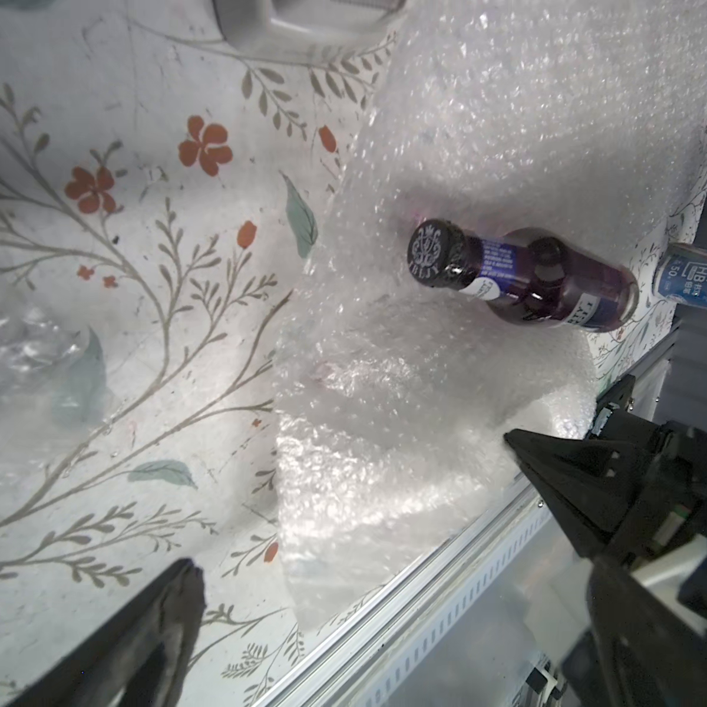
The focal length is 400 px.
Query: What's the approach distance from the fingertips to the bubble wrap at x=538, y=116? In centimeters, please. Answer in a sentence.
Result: The approach depth from the fingertips to the bubble wrap at x=538, y=116 is about 22 cm.
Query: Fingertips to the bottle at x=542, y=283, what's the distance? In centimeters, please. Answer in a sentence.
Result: The gap between the jaw tips and the bottle at x=542, y=283 is about 16 cm.
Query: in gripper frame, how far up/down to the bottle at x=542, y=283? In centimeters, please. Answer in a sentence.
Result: In gripper coordinates, the vertical correction needed to align with the bottle at x=542, y=283 is 3 cm up.
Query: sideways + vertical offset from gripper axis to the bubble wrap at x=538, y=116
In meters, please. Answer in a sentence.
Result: In gripper coordinates, pointing the fingers straight at the bubble wrap at x=538, y=116 calls for a shift of 0.09 m right and 0.10 m up.
